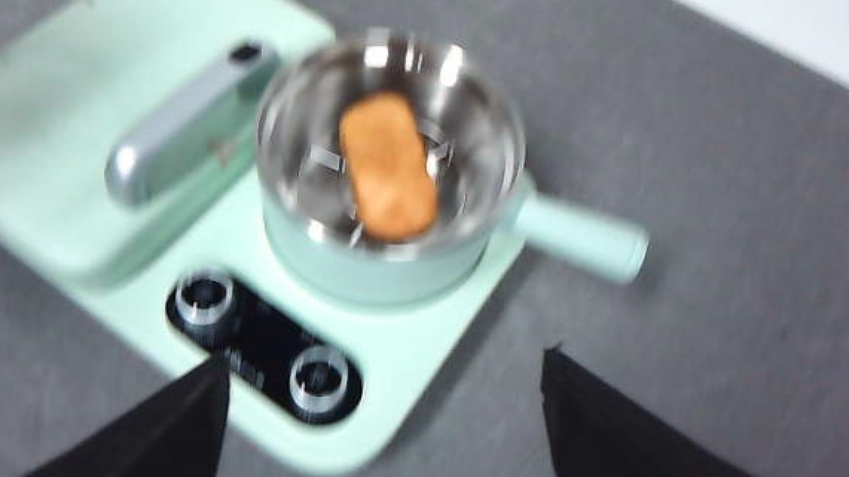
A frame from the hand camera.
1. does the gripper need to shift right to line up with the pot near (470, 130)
Yes
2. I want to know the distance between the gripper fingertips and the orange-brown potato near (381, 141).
About 27 centimetres
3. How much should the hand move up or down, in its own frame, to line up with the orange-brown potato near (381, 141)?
3 centimetres down
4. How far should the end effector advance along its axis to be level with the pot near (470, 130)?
About 31 centimetres
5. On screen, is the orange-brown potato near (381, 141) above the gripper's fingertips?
Yes
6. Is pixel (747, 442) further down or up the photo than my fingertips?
Down
